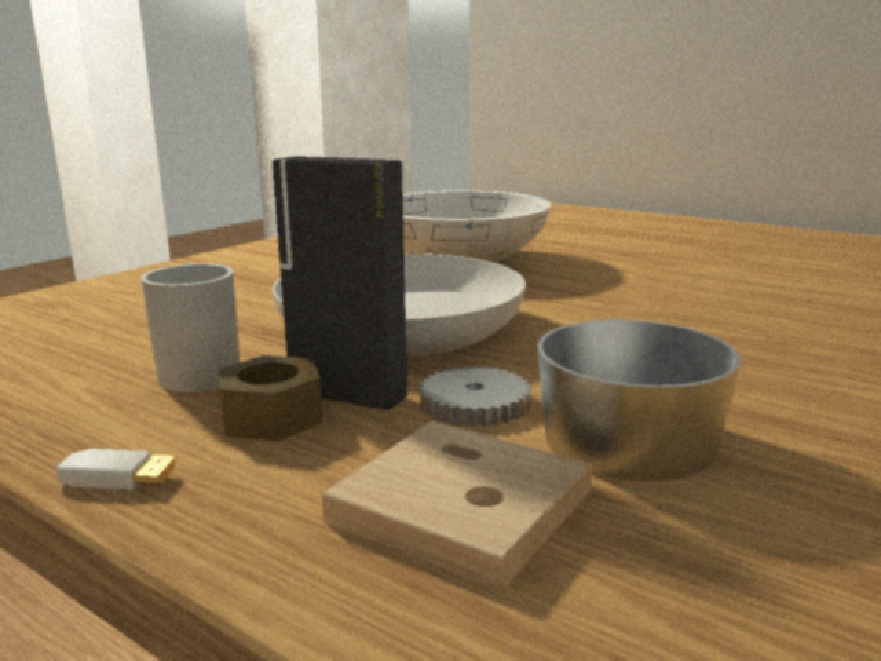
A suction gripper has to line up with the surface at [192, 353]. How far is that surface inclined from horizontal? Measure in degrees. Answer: 88°
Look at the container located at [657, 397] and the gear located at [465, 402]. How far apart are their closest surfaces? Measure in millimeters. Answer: 11 mm
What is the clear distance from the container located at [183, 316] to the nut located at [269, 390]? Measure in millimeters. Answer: 27 mm
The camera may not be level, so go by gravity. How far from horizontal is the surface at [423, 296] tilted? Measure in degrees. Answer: 0°
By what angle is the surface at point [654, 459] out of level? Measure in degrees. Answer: 83°
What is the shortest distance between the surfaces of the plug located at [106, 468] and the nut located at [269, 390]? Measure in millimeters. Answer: 30 mm
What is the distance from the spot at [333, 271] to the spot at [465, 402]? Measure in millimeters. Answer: 76 mm
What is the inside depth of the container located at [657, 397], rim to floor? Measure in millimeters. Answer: 31 mm
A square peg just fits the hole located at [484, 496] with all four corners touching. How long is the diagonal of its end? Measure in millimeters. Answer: 12 mm
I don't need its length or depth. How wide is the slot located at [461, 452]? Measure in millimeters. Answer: 8 mm
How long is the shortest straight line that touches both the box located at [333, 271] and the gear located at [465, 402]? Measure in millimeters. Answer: 6 mm
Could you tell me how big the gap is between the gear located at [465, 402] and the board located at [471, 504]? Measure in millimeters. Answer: 19 mm
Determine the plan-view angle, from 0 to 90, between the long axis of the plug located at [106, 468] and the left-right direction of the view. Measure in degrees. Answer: 6°
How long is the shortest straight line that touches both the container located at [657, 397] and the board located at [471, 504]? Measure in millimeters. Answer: 11 mm
